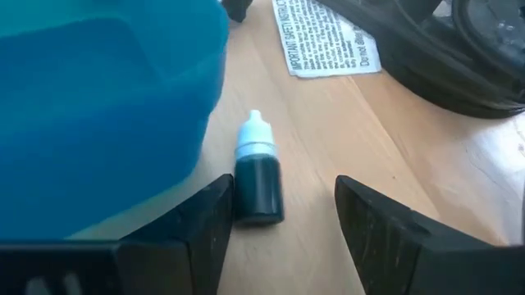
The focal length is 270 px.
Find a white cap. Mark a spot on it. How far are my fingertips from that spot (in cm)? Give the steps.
Where the fingertips would meet: at (288, 192), depth ≈ 10.9 cm
White cap: at (256, 143), depth ≈ 10.9 cm
Forward = object depth − fingertip depth = 10.9 − 10.9 = 0.0 cm
Right of the fingertips ≈ -1.3 cm
Down from the fingertips ≈ -2.0 cm
Total distance = √(forward² + right² + down²) = √(0.0² + (-1.3)² + (-2.0)²) = 2.4 cm
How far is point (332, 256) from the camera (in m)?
0.105
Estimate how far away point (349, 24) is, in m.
0.160
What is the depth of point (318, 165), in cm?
12.3
